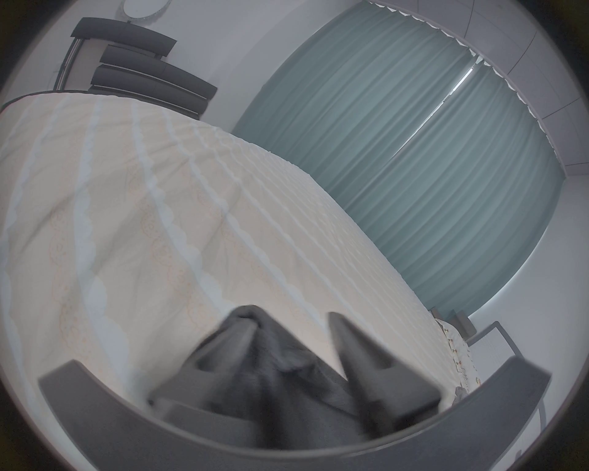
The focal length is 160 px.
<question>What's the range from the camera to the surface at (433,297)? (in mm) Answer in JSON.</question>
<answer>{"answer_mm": 1091}</answer>
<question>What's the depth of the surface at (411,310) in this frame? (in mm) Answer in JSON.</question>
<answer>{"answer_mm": 510}</answer>
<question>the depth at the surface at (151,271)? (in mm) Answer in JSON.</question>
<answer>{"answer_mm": 84}</answer>
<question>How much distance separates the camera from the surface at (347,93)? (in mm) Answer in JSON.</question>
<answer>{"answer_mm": 1129}</answer>
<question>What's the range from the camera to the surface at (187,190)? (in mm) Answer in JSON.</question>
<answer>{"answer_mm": 162}</answer>
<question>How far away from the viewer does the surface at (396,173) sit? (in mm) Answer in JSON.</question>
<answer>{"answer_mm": 1108}</answer>
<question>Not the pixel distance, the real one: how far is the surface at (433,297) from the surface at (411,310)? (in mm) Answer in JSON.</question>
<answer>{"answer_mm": 1012}</answer>
